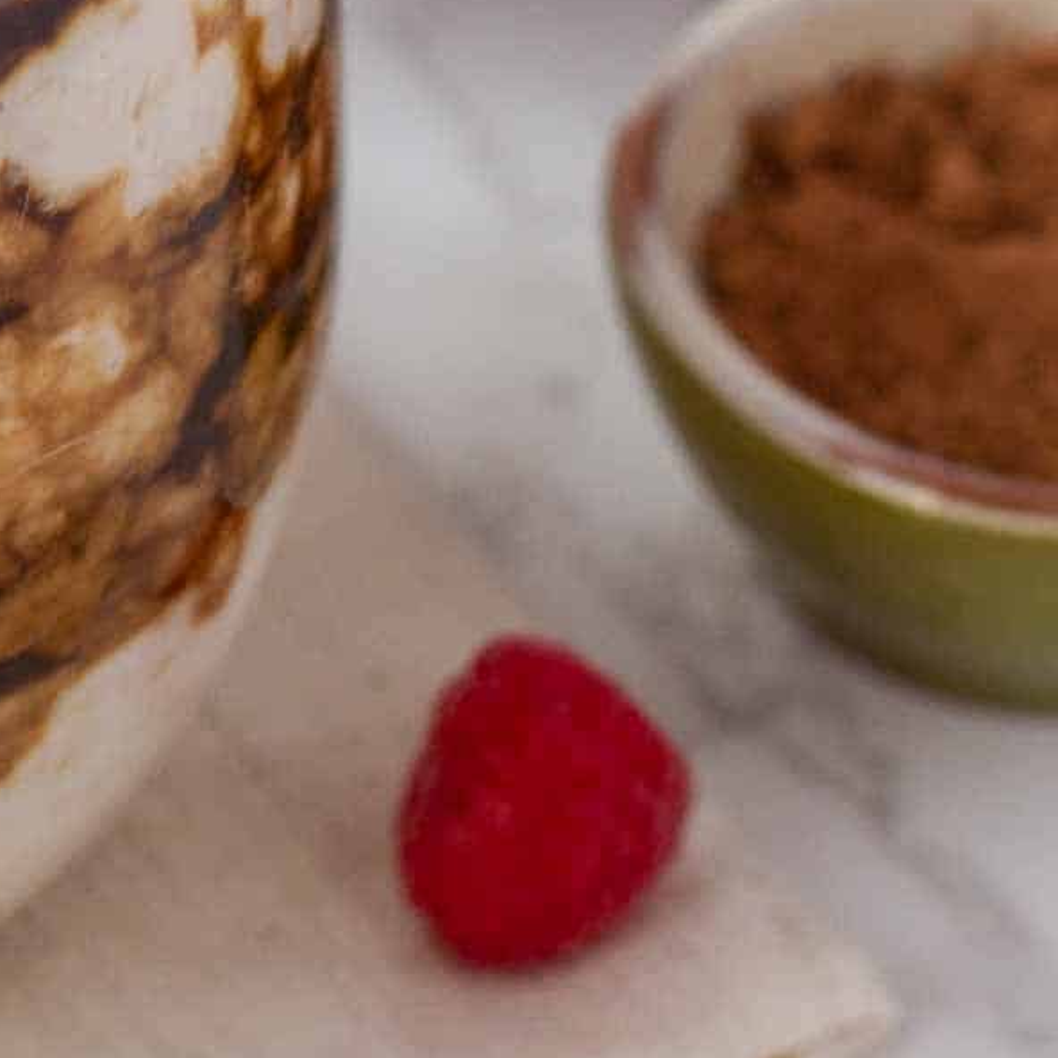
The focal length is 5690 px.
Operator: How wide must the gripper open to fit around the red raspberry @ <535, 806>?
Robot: 1.8 cm
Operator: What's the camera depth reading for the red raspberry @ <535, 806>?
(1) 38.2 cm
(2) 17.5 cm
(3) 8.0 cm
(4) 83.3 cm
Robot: 1
